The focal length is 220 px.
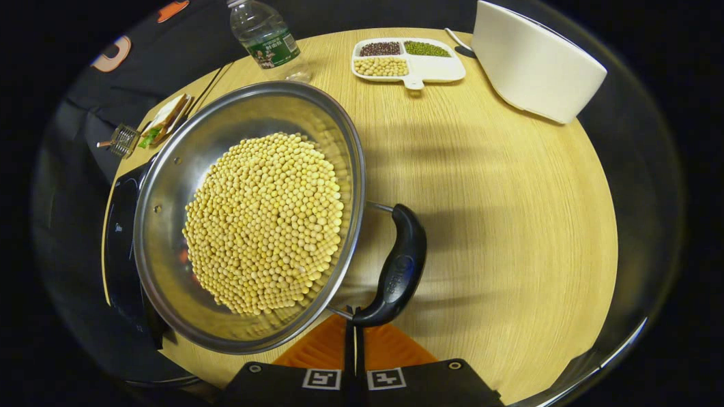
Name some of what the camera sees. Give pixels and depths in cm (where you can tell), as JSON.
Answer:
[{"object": "pot", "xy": [248, 217], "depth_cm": 20.3}, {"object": "black handle", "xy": [398, 265]}, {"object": "induction cooktop", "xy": [121, 238]}]

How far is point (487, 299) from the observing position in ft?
0.498

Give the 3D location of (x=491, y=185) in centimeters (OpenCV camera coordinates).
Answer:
(12.6, -2.2, 18.6)

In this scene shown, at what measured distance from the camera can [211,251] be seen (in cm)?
19.4

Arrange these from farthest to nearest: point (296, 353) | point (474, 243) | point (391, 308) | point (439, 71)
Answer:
point (439, 71) > point (474, 243) > point (391, 308) > point (296, 353)

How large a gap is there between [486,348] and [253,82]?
1.775ft

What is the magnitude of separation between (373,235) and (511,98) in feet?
0.818

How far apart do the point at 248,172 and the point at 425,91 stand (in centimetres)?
24.1

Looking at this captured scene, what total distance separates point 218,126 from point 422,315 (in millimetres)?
309

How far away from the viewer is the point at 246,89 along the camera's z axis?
174 mm

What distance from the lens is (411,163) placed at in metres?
0.207

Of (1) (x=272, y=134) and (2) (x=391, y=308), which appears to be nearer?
(2) (x=391, y=308)

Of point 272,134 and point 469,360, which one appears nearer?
point 469,360

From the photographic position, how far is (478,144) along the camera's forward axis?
202 mm

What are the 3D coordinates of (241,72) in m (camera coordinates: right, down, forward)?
(-0.253, -0.331, 0.339)

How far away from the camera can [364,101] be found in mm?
245

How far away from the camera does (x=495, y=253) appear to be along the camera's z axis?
165mm

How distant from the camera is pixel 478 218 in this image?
7.01 inches
